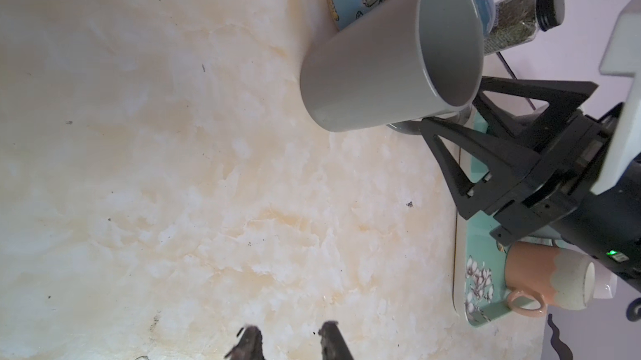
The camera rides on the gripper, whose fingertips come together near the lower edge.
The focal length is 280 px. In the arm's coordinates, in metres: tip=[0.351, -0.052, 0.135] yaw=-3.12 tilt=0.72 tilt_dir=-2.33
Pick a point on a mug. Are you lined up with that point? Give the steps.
Mug: pixel (395, 69)
Spot straight below the gripper: (194, 265)
Error right in the image ≈ 0.094 m
Error up in the image ≈ 0.120 m
Image right, in the arm's axes = (cos(yaw), sin(yaw)) = (cos(-3.12), sin(-3.12)) = (-1.000, -0.022)
Image up, in the arm's axes = (-sin(yaw), cos(yaw)) = (0.022, -1.000)
Move = error right · image right + error up · image up = 0.094 · (-1.000, -0.022) + 0.120 · (0.022, -1.000) = (-0.091, -0.122) m
New position = tip + move = (0.351, -0.052) + (-0.091, -0.122) = (0.260, -0.174) m
Length of the move = √((-0.091)² + (-0.122)²) = 0.152 m
Lined up (within 0.02 m)? 0.152 ≥ 0.02, so no
